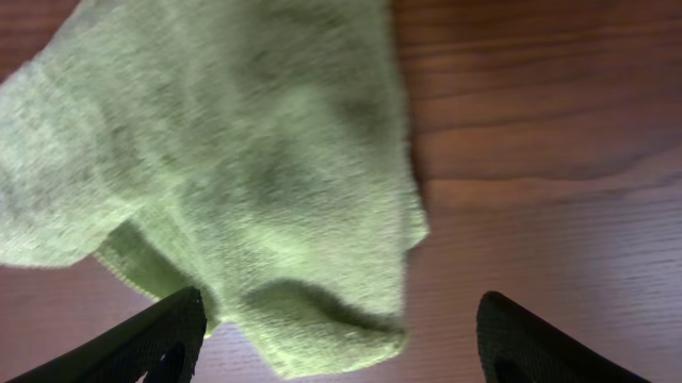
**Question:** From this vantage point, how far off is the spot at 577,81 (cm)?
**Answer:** 16.8

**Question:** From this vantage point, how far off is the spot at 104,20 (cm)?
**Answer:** 11.2

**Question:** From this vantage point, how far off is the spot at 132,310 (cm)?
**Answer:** 20.4

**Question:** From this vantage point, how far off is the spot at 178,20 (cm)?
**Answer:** 10.6

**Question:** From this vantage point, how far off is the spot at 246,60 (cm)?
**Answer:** 10.4

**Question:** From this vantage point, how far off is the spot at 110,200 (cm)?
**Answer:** 11.9

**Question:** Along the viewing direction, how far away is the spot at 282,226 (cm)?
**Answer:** 12.3

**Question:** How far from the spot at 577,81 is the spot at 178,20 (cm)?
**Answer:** 17.8

